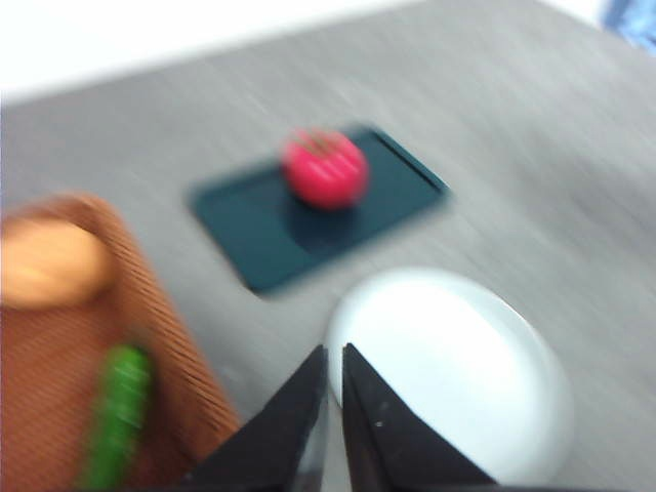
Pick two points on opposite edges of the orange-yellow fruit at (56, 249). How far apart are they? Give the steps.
True span ≈ 7.3 cm
Edges: (56, 219), (56, 306)
Span in the image = 306 − 219 = 87 px
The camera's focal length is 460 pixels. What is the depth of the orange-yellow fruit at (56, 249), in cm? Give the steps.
Depth = focal length × true span / span in the image = 460 × 7.3 / 87 = 38.6 cm
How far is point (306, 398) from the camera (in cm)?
9.2
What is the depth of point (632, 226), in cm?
54.2
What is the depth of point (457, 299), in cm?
44.0
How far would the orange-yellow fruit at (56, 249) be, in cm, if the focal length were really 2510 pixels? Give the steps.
Depth = focal length × true span / span in the image = 2510 × 7.3 / 87 = 210.6 cm
